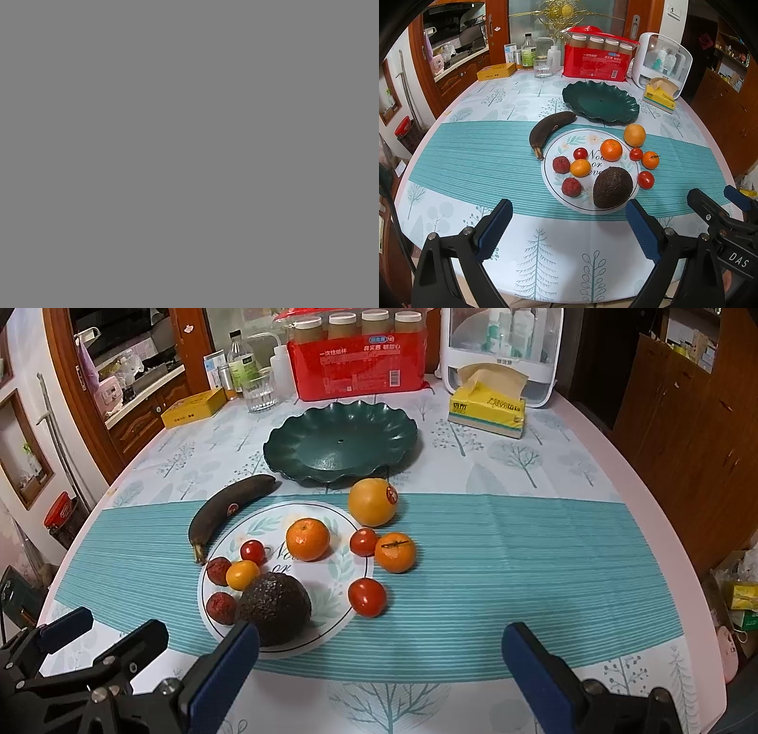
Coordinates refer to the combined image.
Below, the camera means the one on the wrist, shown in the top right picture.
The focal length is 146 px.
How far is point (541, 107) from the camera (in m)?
0.39
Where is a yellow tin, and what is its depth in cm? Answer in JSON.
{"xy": [496, 71], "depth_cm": 52.1}
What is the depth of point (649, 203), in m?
0.24
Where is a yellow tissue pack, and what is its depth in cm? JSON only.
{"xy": [659, 95], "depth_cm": 42.5}
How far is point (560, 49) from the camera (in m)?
0.60
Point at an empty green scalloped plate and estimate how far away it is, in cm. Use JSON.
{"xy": [601, 102], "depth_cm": 41.8}
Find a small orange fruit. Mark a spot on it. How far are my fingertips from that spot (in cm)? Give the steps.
Where the fingertips would meet: at (567, 198), depth ≈ 13.1 cm
Small orange fruit: at (580, 167), depth ≈ 24.7 cm
Ahead = object depth - fingertip depth = 24.7 - 13.1 = 11.6 cm
Right of the fingertips ≈ 2.2 cm
Down from the fingertips ≈ -2.2 cm
Distance = √(ahead² + right² + down²) = √(11.6² + 2.2² + (-2.2)²) = 12.0 cm
